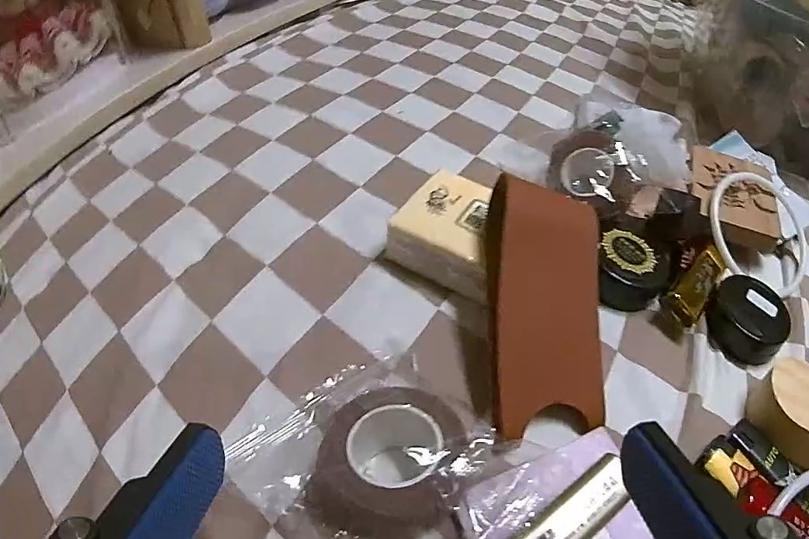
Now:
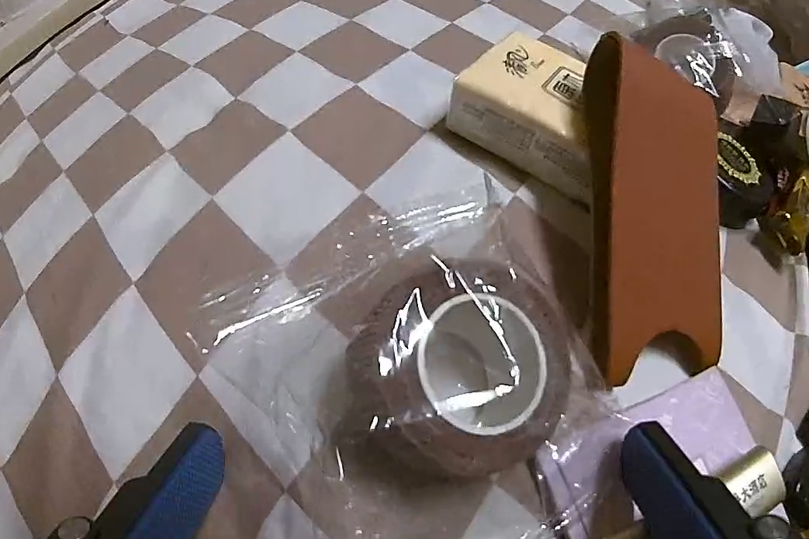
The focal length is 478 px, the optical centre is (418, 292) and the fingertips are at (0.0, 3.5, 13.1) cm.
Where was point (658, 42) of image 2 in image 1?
[565, 157]
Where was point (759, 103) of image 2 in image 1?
[659, 196]
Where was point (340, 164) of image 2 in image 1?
[305, 292]
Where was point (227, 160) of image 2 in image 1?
[221, 290]
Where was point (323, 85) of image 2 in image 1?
[292, 224]
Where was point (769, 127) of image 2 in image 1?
[669, 216]
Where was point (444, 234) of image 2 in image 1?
[382, 345]
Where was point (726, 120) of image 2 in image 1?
[631, 216]
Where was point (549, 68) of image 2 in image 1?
[464, 202]
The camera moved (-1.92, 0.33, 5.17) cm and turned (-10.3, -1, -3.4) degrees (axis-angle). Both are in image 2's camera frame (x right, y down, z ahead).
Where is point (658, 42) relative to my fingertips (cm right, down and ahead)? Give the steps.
In image 1: (565, 157)
Lens distortion: too large to triangulate
Estimated depth ≈ 17.6 cm
Right of the camera ≈ 11.0 cm
Down from the camera ≈ -11.4 cm
From the fingertips = (right, down, depth) − fingertips = (11.0, -11.4, 17.6) − (0.0, 3.5, 13.1) = (11.0, -14.9, 4.5) cm
Is that point where the fingertips would close? no
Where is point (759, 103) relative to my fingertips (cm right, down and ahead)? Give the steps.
In image 1: (659, 196)
Lens distortion: too large to triangulate
Estimated depth ≈ 17.2 cm
Right of the camera ≈ 16.3 cm
Down from the camera ≈ -9.0 cm
From the fingertips = (right, down, depth) − fingertips = (16.3, -9.0, 17.2) − (0.0, 3.5, 13.1) = (16.3, -12.5, 4.1) cm
Is that point where the fingertips would close? no
